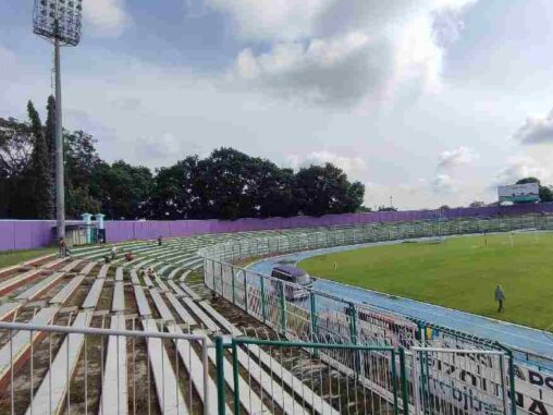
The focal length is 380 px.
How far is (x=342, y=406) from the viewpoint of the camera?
17.0 feet

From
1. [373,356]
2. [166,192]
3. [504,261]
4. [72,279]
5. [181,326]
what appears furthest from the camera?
[166,192]

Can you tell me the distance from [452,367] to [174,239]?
118 ft

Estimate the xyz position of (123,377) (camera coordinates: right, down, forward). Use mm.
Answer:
(-1936, 2170, 5053)

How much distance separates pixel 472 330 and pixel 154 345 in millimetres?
12610

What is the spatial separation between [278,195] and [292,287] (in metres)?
46.9

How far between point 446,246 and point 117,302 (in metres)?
35.0

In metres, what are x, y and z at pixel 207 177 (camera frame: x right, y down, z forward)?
(-9.35, -4.17, 53.43)

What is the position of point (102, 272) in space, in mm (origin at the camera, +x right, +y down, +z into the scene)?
(-6534, 2483, 15086)

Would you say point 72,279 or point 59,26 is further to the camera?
point 59,26

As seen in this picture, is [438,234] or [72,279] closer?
[72,279]

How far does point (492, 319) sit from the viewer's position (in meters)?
14.9

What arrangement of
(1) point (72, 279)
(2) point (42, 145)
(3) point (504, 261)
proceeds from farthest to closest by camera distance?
1. (2) point (42, 145)
2. (3) point (504, 261)
3. (1) point (72, 279)

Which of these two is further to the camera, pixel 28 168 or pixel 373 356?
pixel 28 168

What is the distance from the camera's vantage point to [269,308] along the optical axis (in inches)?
367

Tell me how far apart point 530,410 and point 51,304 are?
10.5 m

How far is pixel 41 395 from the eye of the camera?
4535mm

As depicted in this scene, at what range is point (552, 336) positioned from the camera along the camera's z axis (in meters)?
12.9

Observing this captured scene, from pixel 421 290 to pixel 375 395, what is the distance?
53.7 ft

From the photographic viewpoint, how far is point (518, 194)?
61.6 m

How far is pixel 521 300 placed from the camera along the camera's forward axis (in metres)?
16.8

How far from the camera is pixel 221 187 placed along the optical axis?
175ft

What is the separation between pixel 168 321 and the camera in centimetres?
825
